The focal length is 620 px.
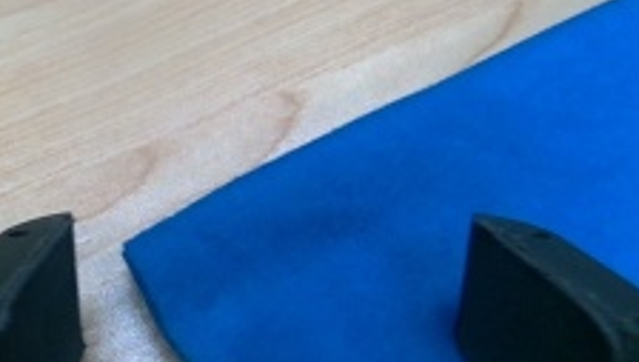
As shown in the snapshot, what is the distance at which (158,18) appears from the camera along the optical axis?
143 mm

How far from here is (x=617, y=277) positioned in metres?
0.078

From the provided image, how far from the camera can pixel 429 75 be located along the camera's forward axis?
146 millimetres

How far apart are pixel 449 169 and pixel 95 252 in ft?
0.211

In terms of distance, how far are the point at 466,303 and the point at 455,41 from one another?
7.9 cm

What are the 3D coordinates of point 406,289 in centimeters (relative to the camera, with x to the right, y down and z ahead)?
(1.3, 1.7, 9.9)

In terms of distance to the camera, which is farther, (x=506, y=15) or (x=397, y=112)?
(x=506, y=15)

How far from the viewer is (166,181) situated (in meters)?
0.119

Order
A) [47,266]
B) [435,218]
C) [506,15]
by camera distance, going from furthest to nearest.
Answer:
[506,15], [435,218], [47,266]

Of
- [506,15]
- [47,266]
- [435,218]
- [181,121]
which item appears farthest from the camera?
[506,15]

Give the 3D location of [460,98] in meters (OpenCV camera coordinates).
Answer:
(0.026, -0.015, 0.125)

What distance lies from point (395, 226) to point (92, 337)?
0.176 feet

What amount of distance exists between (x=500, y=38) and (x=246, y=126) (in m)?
0.066

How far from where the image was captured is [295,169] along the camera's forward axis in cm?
10.4

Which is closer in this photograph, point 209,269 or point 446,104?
point 209,269

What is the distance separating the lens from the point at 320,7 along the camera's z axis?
0.153 metres

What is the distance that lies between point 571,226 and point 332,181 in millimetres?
41

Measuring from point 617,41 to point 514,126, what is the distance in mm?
40

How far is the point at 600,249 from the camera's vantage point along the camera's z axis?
0.111 meters

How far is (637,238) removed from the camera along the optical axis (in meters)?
0.113

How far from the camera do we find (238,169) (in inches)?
4.84

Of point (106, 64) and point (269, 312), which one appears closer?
point (269, 312)

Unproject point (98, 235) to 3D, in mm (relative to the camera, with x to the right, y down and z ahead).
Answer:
(-41, 10, 109)
